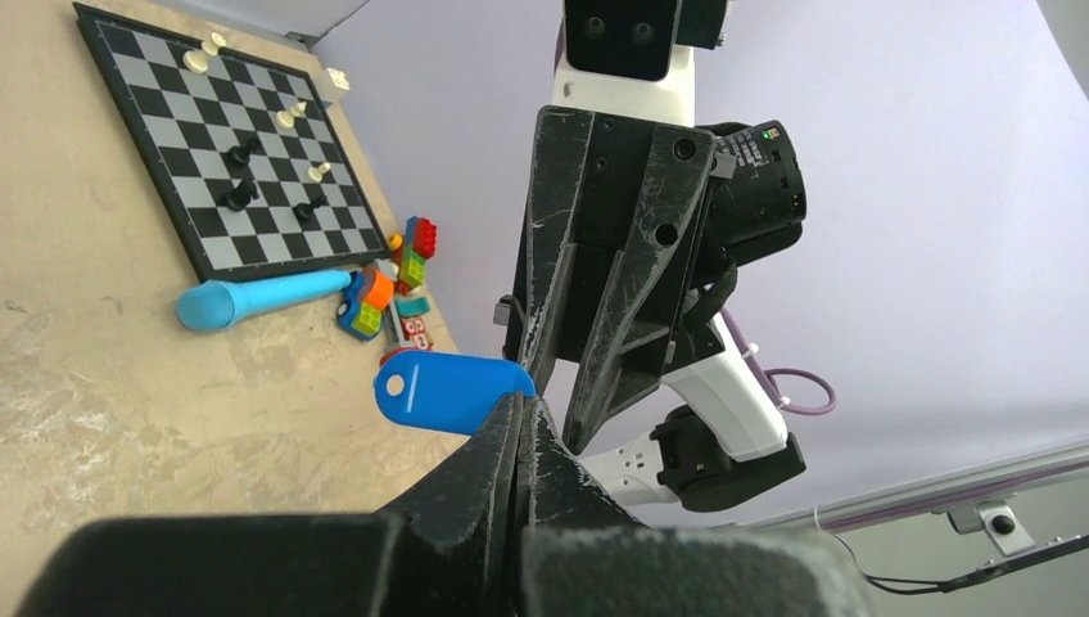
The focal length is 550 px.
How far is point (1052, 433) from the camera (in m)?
0.71
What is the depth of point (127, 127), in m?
0.57
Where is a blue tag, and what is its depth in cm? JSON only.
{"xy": [441, 391], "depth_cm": 15.8}
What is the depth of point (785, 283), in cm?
78.7
